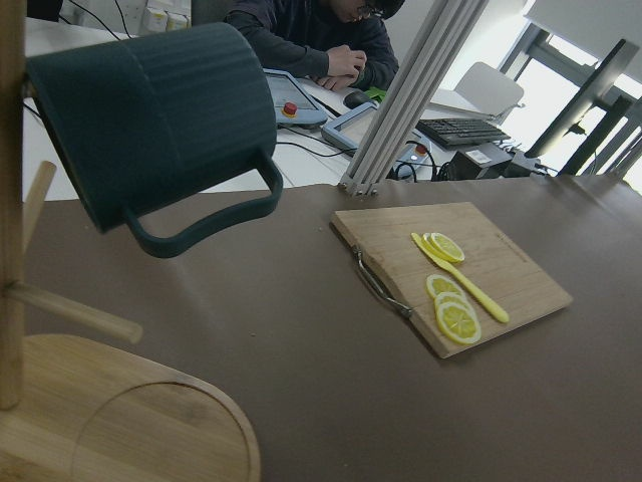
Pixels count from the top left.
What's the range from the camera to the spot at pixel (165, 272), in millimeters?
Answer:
~461mm
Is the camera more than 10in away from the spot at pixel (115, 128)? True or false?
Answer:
false
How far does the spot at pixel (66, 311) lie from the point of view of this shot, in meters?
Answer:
~0.23m
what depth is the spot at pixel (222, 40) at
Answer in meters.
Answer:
~0.22m
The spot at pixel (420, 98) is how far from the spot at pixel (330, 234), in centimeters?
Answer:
~22cm
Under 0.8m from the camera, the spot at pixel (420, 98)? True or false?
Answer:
true
